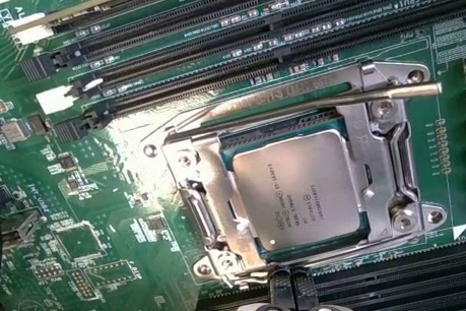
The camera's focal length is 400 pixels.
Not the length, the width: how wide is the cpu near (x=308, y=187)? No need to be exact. 4 centimeters
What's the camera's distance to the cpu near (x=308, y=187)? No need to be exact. 14 centimeters
